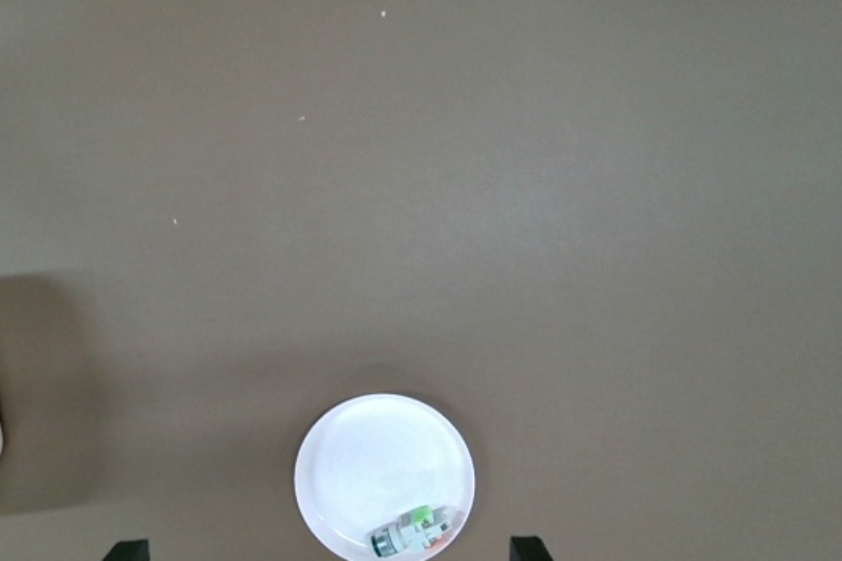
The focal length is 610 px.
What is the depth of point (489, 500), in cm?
63.2
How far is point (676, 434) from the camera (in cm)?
61.3
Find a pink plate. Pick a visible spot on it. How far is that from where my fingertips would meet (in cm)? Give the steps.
Where the fingertips would meet: pixel (330, 549), depth ≈ 16.4 cm
Pink plate: pixel (352, 465), depth ≈ 63.3 cm
Forward = object depth − fingertip depth = 63.3 − 16.4 = 46.9 cm
Right of the fingertips ≈ -0.8 cm
Down from the fingertips ≈ 8.4 cm
Straight-line distance = √(forward² + right² + down²) = √(46.9² + (-0.8)² + 8.4²) = 47.7 cm
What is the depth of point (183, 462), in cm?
65.1
